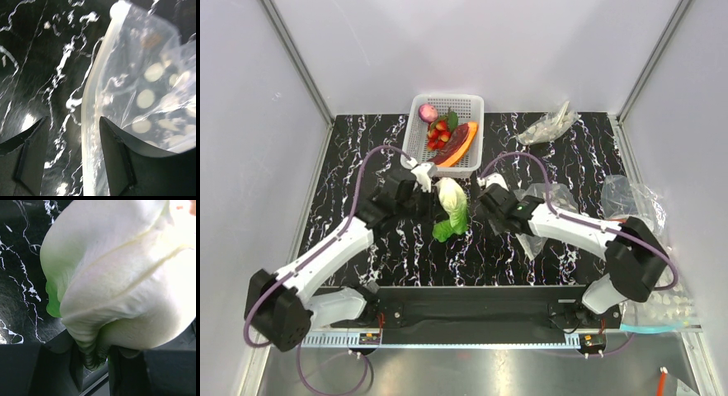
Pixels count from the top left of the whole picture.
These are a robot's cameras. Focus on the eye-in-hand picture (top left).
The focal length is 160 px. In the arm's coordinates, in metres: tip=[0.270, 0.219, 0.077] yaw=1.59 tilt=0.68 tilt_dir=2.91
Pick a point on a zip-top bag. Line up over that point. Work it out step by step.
Zip-top bag: pixel (148, 89)
Going straight down, the gripper lands at: (64, 103)
Offset right in the picture ≈ 0.126 m
Offset up in the picture ≈ 0.014 m
Picture right, in the arm's axes = (cos(yaw), sin(yaw)) = (cos(1.59), sin(1.59)) = (-0.019, 1.000)
Picture up, in the arm's axes = (-sin(yaw), cos(yaw)) = (-1.000, -0.019)
Move = offset right * picture right + offset up * picture up = 0.126 * (-0.019, 1.000) + 0.014 * (-1.000, -0.019) = (-0.016, 0.126) m
New position = tip + move = (0.270, 0.219) + (-0.016, 0.126) = (0.254, 0.345) m
Length of the move = sqrt((-0.016)^2 + 0.126^2) = 0.127 m
Lined up before moving (within 0.02 m)? 0.127 >= 0.02, so no
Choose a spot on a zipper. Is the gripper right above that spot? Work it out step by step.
Zipper: pixel (87, 110)
Going straight down, the gripper lands at: (64, 103)
Offset right in the picture ≈ 0.032 m
Offset up in the picture ≈ -0.012 m
Picture right, in the arm's axes = (cos(yaw), sin(yaw)) = (cos(1.59), sin(1.59)) = (-0.019, 1.000)
Picture up, in the arm's axes = (-sin(yaw), cos(yaw)) = (-1.000, -0.019)
Move = offset right * picture right + offset up * picture up = 0.032 * (-0.019, 1.000) + (-0.012) * (-1.000, -0.019) = (0.011, 0.032) m
New position = tip + move = (0.270, 0.219) + (0.011, 0.032) = (0.281, 0.251) m
Length of the move = sqrt(0.011^2 + 0.032^2) = 0.034 m
Lined up (within 0.02 m)? 0.034 >= 0.02, so no
